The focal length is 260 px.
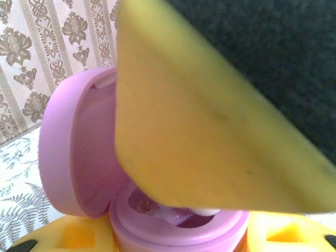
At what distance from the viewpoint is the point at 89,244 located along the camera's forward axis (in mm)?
74

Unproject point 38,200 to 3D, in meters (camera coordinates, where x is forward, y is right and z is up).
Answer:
(0.394, -0.196, -0.113)

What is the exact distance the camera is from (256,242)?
0.067m

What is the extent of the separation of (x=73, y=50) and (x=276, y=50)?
0.639 m

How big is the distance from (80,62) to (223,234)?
24.81 inches

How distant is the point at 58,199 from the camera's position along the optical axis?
0.065 meters

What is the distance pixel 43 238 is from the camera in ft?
0.230

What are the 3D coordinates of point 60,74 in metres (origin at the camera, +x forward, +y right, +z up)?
(0.591, -0.248, 0.120)

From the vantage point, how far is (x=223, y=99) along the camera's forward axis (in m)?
0.030

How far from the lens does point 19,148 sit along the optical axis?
0.492 m

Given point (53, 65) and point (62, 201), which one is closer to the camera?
point (62, 201)

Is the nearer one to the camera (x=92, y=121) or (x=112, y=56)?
(x=92, y=121)

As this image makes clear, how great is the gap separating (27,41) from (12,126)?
179 mm

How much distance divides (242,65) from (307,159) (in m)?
0.013

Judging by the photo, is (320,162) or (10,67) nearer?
(320,162)

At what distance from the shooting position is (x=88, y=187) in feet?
0.224

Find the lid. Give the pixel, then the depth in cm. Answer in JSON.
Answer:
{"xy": [61, 148], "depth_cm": 5.7}

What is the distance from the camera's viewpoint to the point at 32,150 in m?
0.489
